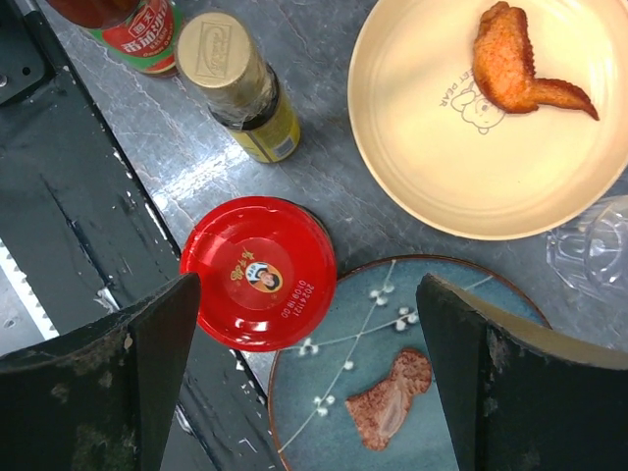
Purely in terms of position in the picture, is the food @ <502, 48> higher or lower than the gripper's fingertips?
higher
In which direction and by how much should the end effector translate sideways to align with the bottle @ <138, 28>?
9.7 cm to the left
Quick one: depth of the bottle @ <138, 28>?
around 22.1 cm
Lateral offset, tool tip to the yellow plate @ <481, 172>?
12.8 cm to the right
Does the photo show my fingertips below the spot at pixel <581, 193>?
yes
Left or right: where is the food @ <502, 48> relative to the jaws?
right
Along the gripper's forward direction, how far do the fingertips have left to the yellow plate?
around 13.1 cm
